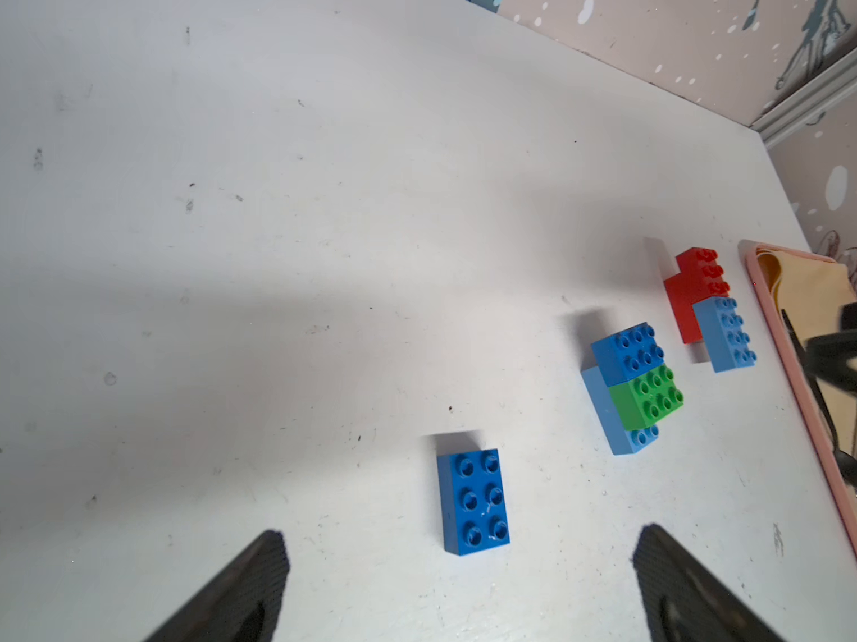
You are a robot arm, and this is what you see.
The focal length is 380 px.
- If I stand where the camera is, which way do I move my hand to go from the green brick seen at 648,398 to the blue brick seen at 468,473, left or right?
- Left
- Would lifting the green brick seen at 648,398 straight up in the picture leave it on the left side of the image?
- No
